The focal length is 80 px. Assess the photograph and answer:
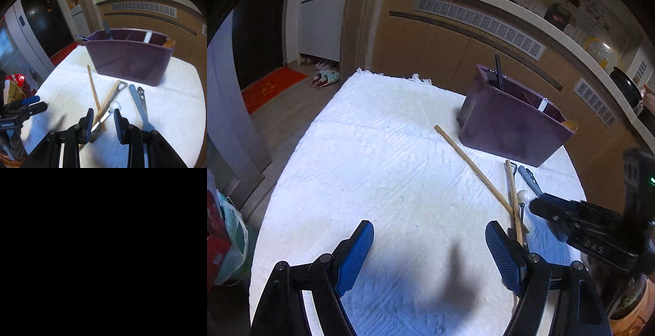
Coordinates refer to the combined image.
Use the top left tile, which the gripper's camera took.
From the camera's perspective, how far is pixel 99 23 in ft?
2.572

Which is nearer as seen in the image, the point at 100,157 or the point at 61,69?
the point at 100,157

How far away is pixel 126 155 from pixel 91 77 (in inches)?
8.29

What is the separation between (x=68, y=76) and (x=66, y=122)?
0.156 m

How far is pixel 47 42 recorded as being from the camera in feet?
5.223

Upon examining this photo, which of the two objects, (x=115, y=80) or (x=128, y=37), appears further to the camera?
(x=115, y=80)

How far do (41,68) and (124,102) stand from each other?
0.911 metres

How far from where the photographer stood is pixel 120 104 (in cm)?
16.7

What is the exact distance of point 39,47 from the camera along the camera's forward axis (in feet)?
1.911

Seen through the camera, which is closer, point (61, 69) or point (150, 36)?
point (150, 36)

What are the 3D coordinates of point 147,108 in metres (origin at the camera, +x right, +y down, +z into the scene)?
(0.089, 0.048, 0.147)

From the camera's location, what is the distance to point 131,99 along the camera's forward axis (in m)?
0.168

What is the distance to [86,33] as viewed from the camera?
1600mm

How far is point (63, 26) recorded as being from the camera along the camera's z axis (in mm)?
1584

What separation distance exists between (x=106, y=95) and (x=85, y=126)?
117 mm

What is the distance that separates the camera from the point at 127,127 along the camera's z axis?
2.91 inches

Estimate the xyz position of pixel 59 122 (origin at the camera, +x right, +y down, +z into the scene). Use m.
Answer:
(-0.108, 0.094, 0.167)
